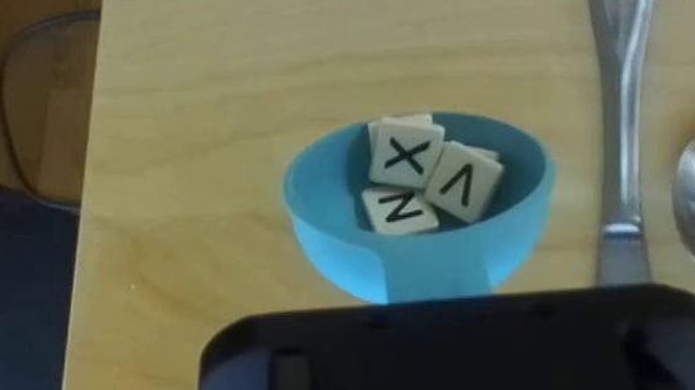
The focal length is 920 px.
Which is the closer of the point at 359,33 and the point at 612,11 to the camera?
the point at 612,11

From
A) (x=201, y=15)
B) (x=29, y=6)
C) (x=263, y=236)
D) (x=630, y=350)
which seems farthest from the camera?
(x=29, y=6)

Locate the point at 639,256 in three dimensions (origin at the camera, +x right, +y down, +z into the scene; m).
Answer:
(0.107, 0.023, 0.342)

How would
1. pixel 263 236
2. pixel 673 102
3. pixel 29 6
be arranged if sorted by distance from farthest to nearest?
pixel 29 6 > pixel 263 236 > pixel 673 102

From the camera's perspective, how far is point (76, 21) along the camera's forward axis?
54.82 inches

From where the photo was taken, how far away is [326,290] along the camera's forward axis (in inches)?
14.82

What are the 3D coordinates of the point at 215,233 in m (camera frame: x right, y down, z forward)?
(-0.058, 0.017, 0.398)

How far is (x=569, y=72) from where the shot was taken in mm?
375

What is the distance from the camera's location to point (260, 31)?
1.381 ft

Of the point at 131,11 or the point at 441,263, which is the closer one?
the point at 441,263

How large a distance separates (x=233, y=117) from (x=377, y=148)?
19.0cm

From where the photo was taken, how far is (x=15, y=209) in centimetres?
133.7

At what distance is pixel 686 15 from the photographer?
1.211ft

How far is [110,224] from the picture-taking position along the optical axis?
41.4 centimetres

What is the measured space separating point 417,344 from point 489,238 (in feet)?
0.144

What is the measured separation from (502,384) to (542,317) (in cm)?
1.9

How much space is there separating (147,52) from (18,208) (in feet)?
3.235

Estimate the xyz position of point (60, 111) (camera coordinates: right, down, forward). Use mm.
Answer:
(-427, -123, 1360)

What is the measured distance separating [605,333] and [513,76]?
0.755 feet

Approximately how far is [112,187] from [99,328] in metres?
0.066

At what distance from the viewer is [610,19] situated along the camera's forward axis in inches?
14.68

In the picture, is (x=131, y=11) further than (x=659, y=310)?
Yes

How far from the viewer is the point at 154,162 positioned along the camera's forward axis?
41.7 cm
